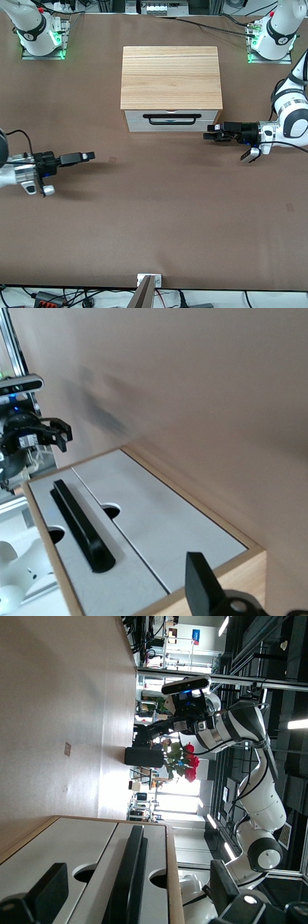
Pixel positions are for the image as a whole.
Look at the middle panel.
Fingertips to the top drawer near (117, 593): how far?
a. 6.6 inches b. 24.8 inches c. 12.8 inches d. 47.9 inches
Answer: a. 6.6 inches
